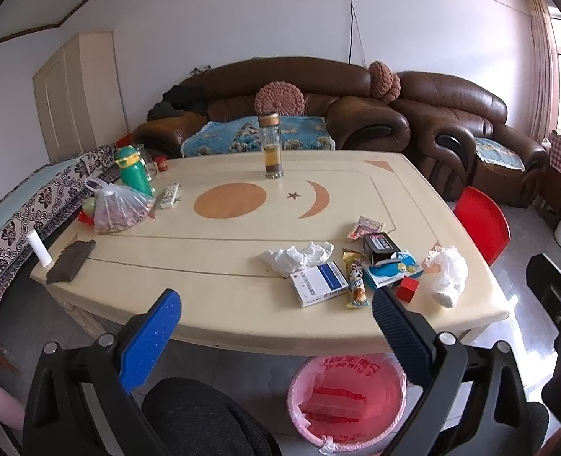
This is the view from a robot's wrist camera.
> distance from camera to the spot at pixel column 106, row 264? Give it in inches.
18.2 inches
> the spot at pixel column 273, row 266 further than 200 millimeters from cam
yes
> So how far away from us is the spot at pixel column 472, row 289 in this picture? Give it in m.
0.339 meters
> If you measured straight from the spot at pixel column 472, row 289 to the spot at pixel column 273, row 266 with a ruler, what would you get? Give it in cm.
40.8 centimeters
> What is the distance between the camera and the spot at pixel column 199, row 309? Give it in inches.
14.6 inches
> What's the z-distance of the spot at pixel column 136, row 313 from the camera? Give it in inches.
14.1 inches
